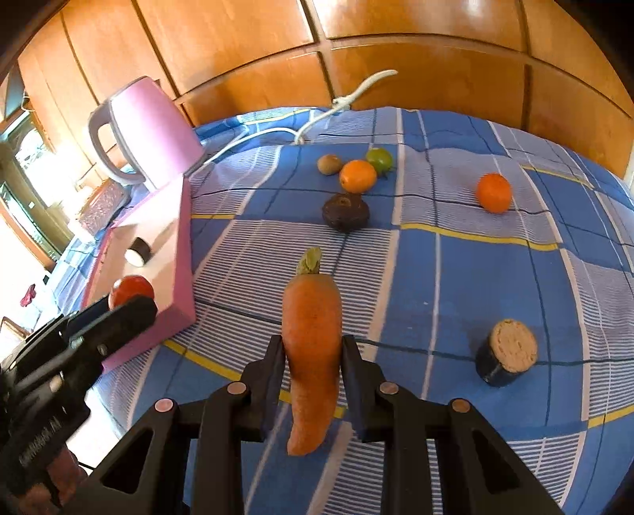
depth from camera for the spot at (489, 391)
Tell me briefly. The z-distance from the camera to the spot at (489, 391) is 4.1 inches.
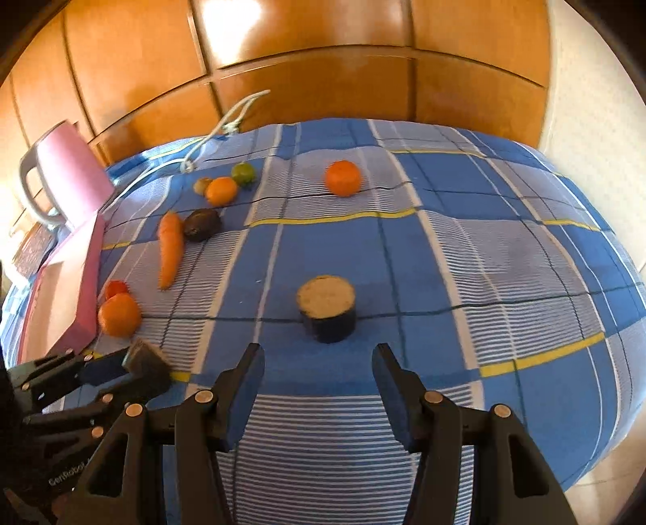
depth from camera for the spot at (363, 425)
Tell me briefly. The z-distance from the camera to the spot at (363, 425) is 4.5 inches.
